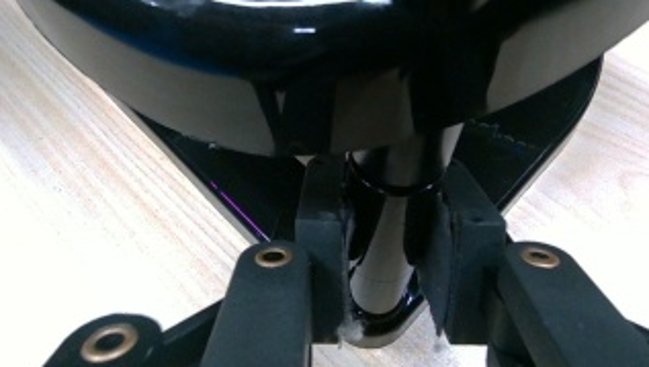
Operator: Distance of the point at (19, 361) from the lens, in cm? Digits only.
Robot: 13.0
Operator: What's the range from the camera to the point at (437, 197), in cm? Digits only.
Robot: 8.1
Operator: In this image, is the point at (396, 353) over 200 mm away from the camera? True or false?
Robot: False
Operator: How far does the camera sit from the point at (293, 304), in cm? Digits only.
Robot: 6.0
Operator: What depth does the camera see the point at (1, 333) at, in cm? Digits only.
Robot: 13.5
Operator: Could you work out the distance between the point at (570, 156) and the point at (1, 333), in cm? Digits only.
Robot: 19.7
